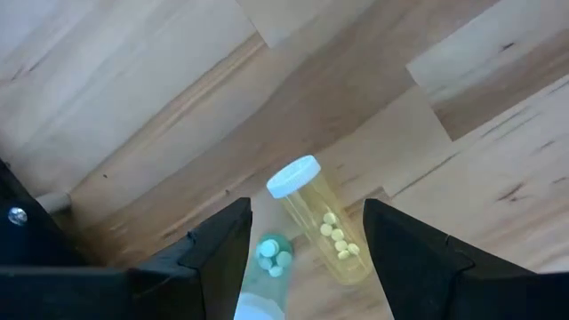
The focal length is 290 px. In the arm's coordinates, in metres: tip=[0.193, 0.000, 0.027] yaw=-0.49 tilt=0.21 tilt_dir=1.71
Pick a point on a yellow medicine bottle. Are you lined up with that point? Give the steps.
Yellow medicine bottle: pixel (324, 226)
Spot straight below the gripper: (316, 186)
Offset right in the image ≈ 0.005 m
Offset up in the image ≈ -0.022 m
Image right, in the arm's axes = (cos(yaw), sin(yaw)) = (cos(-0.49), sin(-0.49)) = (0.882, -0.471)
Image up, in the arm's axes = (-sin(yaw), cos(yaw)) = (0.471, 0.882)
Move = offset right * image right + offset up * image up = 0.005 * (0.882, -0.471) + (-0.022) * (0.471, 0.882) = (-0.006, -0.022) m
New position = tip + move = (0.193, 0.000) + (-0.006, -0.022) = (0.187, -0.022) m
Distance to move = sqrt((-0.006)^2 + (-0.022)^2) = 0.023 m
Lined up (within 0.02 m)? 0.023 >= 0.02, so no
